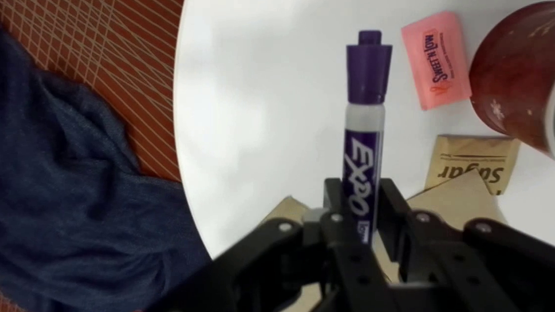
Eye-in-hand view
- please estimate depth for the slim blue-purple plastic marker seen at (364, 137)
Give it in centimetres.
- about 14.1 centimetres
- i need the depth for the white round table seen at (254, 147)
Give it in centimetres.
- about 27.5 centimetres
- Which object has the greater depth, the upright dark red cylindrical mug seen at (531, 83) or point (501, 153)?
- point (501, 153)
